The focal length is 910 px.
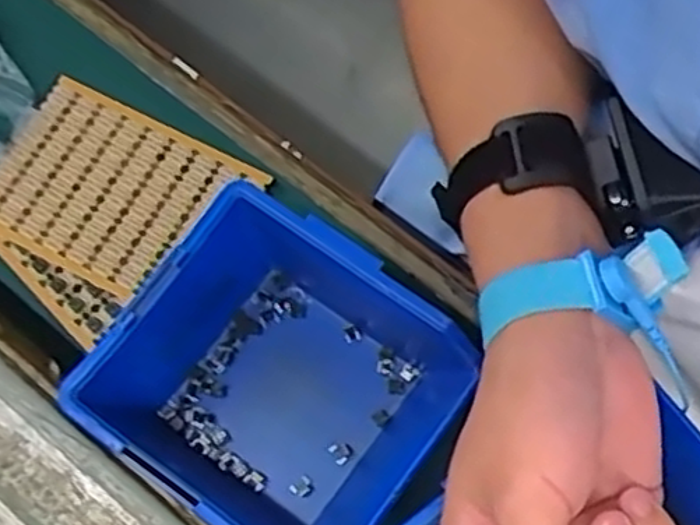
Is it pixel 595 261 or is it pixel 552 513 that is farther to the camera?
pixel 595 261

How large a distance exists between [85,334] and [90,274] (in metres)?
0.029

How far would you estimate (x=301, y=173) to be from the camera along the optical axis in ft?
1.497

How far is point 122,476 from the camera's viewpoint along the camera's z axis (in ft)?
1.178

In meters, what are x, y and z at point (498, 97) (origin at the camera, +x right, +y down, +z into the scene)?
(0.065, -0.072, 0.398)

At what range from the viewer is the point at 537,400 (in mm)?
289

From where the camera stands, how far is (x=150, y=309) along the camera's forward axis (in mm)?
383

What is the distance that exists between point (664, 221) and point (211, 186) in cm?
22.4

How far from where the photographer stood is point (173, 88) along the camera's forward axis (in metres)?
0.484

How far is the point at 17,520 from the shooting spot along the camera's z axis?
0.359 meters

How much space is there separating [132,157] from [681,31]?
283 mm

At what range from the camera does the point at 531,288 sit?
0.317 m

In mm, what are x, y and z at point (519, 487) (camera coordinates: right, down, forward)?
(53, 70, 274)

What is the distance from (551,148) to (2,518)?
0.259 meters

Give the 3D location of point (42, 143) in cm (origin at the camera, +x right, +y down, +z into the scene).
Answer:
(-15.1, -5.8, 47.6)

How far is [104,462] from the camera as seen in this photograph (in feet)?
1.182

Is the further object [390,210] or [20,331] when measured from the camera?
[390,210]

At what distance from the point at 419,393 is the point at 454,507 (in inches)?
4.34

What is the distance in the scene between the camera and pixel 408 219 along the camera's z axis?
0.498 m

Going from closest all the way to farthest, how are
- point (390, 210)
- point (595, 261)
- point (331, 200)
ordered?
point (595, 261)
point (331, 200)
point (390, 210)

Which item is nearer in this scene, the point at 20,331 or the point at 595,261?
the point at 595,261

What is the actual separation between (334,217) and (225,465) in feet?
0.423

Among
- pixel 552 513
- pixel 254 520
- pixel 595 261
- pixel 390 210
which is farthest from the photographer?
pixel 390 210
